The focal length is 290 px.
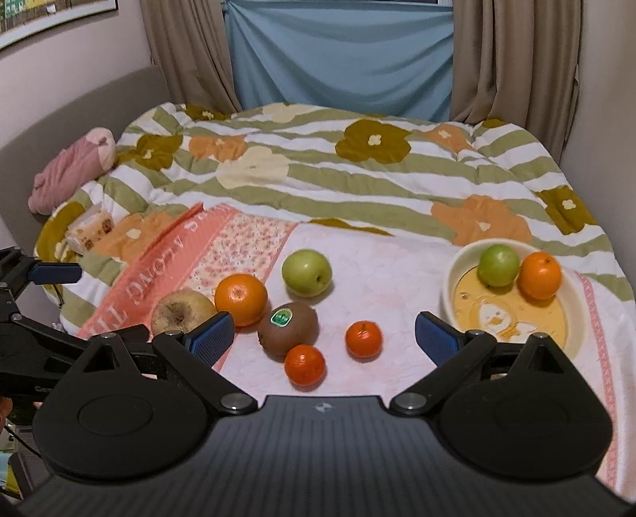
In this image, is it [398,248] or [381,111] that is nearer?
[398,248]

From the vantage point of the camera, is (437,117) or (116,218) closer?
(116,218)

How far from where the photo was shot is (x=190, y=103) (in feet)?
4.348

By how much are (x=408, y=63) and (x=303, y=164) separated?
34.73 inches

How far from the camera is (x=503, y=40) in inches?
31.50

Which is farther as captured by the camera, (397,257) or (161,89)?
(161,89)

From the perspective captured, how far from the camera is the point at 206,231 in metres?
0.440

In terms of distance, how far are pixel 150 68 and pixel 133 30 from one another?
287 millimetres

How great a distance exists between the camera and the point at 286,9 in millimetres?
1152

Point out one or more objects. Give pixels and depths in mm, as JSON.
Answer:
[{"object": "orange", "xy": [540, 275], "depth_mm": 284}, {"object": "green apple", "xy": [498, 265], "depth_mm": 306}]

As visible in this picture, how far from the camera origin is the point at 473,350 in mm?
77

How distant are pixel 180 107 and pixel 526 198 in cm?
150.7

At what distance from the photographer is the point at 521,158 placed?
0.889m

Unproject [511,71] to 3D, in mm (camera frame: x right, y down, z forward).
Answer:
(784, -715, 883)

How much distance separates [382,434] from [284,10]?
1.666 m

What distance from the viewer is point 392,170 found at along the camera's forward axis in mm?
862

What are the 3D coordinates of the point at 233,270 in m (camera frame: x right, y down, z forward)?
(-0.118, 0.034, 0.384)

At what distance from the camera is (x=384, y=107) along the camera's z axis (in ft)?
4.647
